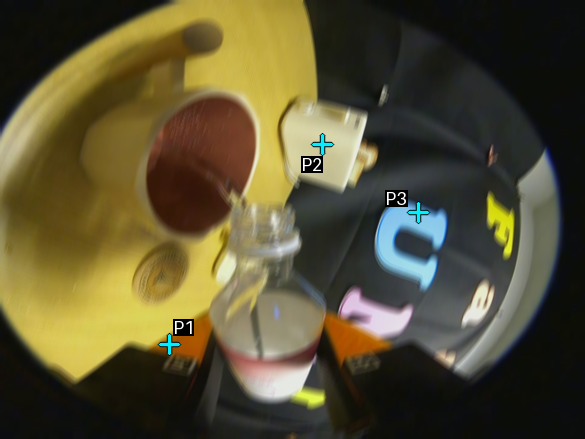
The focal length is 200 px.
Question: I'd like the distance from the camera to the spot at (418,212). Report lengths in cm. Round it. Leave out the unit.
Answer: 65

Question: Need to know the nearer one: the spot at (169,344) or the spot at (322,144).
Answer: spot at (169,344)

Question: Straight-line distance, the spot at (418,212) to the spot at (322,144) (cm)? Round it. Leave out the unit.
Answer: 54

